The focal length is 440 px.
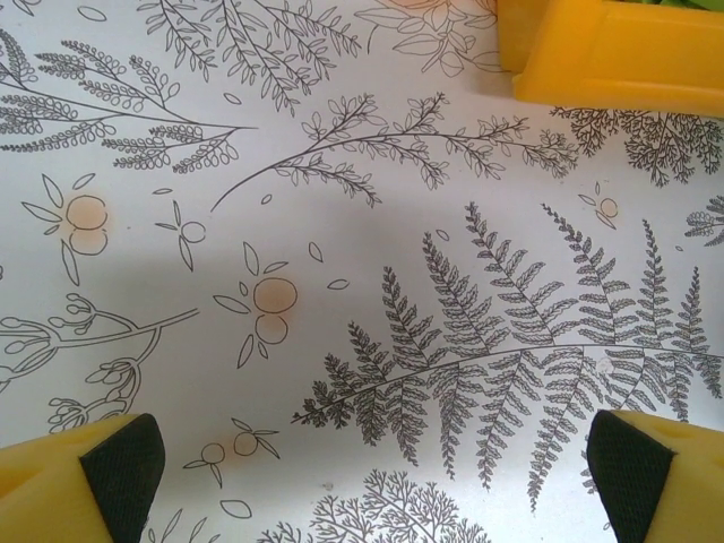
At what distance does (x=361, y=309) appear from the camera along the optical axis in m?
0.14

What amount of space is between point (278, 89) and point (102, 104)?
0.172ft

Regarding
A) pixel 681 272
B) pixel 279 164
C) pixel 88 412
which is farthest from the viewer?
pixel 681 272

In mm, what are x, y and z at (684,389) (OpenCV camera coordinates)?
(118, 43, 161)

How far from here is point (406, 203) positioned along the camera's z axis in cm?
14.6

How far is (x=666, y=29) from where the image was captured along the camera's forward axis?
126mm

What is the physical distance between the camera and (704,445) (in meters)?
0.07

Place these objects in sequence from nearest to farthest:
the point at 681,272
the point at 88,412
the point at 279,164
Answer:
the point at 88,412 → the point at 279,164 → the point at 681,272

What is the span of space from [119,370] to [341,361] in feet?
0.20

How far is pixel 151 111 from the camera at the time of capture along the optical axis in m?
0.13

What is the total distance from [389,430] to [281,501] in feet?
0.12

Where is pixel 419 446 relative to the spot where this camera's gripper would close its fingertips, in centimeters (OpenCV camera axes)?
(1.5, 2.0, 4.3)

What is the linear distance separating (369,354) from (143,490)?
2.75 inches

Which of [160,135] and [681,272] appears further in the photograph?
[681,272]

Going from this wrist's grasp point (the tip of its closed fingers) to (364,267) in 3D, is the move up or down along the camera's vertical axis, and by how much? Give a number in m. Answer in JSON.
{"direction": "up", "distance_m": 0.036}

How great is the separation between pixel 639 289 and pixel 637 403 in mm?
41

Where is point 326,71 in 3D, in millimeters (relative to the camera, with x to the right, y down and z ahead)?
(-13, -67, 146)

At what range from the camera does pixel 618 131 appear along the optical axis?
0.17m

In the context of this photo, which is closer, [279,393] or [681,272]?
[279,393]

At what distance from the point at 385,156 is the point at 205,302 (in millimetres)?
74

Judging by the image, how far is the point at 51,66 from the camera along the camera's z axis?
0.13 m

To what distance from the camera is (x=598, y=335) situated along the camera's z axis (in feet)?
0.51

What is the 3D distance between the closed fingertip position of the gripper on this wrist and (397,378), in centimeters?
4.5

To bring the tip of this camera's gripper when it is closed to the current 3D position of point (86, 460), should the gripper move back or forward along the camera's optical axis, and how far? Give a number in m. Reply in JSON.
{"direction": "back", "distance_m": 0.022}

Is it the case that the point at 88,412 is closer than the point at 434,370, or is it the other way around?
the point at 88,412

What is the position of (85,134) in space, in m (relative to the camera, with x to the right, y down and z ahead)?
(-0.082, -0.040, 0.127)

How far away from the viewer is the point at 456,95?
0.16 m
